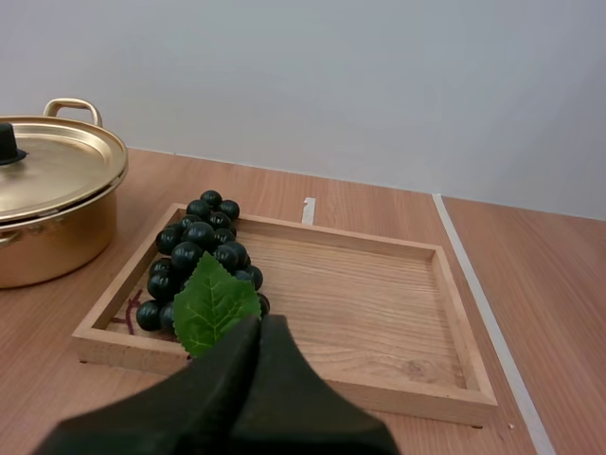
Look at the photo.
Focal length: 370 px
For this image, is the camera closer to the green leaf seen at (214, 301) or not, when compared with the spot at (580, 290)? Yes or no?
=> Yes
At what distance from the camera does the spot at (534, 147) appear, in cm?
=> 44.4 centimeters
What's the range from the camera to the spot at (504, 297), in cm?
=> 33.7 centimeters
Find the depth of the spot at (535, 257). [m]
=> 0.397 meters
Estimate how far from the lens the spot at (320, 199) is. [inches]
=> 17.3 inches
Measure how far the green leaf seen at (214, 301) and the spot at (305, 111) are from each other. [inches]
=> 11.6 inches
